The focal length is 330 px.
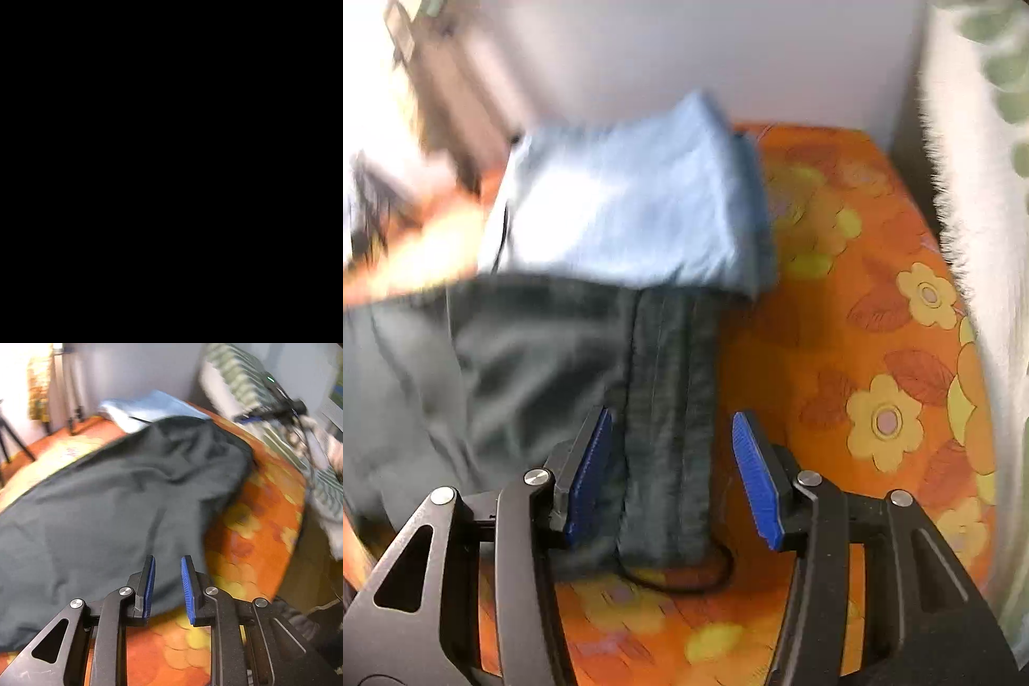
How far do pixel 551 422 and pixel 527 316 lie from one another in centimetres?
7.0

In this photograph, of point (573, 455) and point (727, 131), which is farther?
point (727, 131)

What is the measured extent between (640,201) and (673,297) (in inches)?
4.46

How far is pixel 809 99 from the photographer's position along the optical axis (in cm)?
30.8

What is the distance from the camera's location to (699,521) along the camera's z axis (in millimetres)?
146

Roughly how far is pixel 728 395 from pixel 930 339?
0.17 meters

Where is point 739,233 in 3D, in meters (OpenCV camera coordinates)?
(0.036, -0.072, 0.207)

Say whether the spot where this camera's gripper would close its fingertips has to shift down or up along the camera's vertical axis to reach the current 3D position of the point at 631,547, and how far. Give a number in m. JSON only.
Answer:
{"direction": "down", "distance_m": 0.071}

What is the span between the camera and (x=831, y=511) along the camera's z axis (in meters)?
0.06

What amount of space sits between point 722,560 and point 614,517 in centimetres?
7.5

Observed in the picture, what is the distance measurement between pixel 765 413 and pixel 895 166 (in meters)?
0.39

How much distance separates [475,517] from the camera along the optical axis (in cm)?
5.9

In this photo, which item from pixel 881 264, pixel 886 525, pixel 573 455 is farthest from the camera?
pixel 881 264

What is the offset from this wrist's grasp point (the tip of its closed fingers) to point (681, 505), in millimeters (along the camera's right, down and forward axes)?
(3, 47, 18)

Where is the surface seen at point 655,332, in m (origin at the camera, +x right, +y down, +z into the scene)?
(-0.017, -0.006, 0.175)

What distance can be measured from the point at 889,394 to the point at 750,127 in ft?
1.16

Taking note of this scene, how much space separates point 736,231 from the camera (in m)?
0.21

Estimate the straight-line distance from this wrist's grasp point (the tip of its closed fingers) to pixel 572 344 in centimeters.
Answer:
8.3

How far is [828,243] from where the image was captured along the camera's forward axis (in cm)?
25.9

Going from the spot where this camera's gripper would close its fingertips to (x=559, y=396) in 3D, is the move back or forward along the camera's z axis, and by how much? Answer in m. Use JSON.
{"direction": "forward", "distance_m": 0.045}

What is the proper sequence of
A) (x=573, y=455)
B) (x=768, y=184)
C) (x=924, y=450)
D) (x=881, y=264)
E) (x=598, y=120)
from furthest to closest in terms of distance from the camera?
(x=598, y=120)
(x=768, y=184)
(x=881, y=264)
(x=924, y=450)
(x=573, y=455)

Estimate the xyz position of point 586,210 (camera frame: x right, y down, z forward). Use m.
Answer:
(-0.083, -0.110, 0.248)

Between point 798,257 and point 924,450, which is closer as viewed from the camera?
point 924,450

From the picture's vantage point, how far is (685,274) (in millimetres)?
197

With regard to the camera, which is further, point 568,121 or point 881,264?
point 568,121

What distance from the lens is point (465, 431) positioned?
18.7cm

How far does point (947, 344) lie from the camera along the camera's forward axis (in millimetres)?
208
